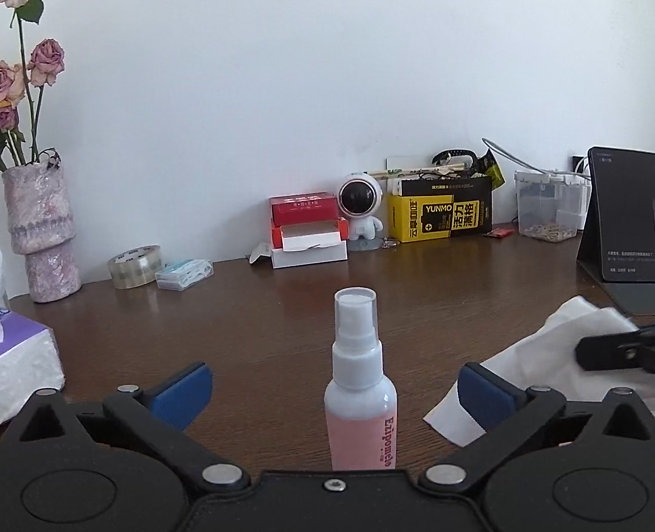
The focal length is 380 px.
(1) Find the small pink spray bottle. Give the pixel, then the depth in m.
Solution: <360, 389>, 0.155 metres
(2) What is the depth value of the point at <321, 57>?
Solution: 0.605 metres
